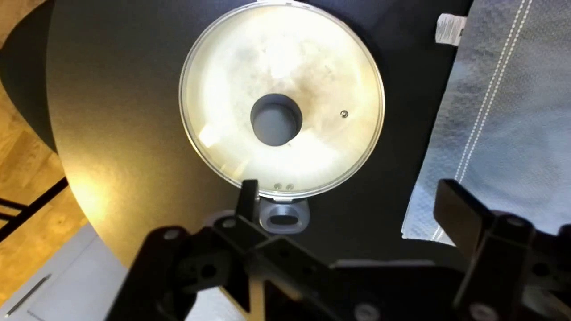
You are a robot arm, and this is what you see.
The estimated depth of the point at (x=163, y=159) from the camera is 22.2 inches.
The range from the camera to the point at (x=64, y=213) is 75.7 inches.
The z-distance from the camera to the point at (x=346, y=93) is 18.3 inches.
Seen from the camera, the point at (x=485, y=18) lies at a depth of 15.9 inches.
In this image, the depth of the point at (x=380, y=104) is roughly 15.7 inches.
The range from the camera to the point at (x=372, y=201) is 21.7 inches.
